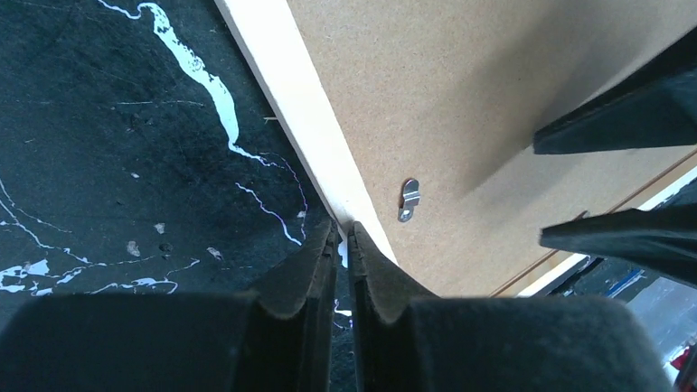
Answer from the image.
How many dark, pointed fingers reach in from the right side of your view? Two
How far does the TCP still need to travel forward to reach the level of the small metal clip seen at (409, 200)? 0.8 inches
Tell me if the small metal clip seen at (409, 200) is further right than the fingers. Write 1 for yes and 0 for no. 1
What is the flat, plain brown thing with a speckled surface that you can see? A brown backing board
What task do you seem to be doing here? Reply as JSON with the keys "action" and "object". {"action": "gripping or handling by its edge", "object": "white-edged frame with a brown backing board"}
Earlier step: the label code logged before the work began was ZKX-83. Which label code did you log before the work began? The label code logged was ZKX-83.
